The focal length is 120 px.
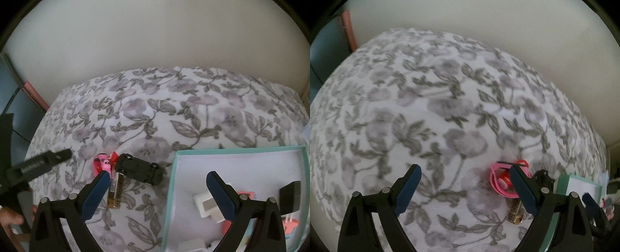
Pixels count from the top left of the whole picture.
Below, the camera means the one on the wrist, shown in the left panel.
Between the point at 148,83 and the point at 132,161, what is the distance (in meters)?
0.231

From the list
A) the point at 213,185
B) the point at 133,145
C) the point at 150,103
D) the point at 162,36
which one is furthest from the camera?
the point at 162,36

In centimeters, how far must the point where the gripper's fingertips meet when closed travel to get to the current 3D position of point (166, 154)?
7.4

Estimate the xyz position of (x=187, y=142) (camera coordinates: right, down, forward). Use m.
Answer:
(0.053, 0.010, 0.203)

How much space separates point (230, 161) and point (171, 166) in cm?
9.8

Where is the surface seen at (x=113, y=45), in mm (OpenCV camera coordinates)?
(-169, -352, 342)

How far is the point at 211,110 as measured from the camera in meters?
0.209

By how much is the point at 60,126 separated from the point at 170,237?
0.498m

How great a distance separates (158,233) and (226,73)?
0.412 meters

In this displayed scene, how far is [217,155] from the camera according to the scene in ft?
0.531

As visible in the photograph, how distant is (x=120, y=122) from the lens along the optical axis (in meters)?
0.266

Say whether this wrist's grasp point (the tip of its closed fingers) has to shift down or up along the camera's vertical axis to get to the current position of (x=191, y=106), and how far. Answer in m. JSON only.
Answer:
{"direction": "up", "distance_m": 0.096}

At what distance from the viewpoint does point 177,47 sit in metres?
0.304

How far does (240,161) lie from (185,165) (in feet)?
0.307

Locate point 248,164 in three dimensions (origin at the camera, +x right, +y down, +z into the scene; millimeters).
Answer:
(151, 45, 150)

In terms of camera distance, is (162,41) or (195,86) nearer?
(195,86)

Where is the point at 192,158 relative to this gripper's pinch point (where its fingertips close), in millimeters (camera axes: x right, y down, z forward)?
(53, -2, 46)

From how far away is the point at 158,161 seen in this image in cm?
19.9

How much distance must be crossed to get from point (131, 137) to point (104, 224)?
7.14 inches

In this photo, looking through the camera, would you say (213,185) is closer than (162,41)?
Yes

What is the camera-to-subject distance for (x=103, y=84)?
1.287 ft

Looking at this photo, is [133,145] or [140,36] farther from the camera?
[140,36]

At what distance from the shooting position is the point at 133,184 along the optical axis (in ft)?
0.622

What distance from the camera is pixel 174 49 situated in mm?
313

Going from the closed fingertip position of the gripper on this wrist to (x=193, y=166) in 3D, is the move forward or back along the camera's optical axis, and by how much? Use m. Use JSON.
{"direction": "forward", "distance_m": 0.046}

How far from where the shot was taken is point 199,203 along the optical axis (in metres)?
0.130

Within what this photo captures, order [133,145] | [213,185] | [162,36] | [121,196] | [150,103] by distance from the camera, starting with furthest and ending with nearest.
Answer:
[162,36]
[150,103]
[133,145]
[121,196]
[213,185]
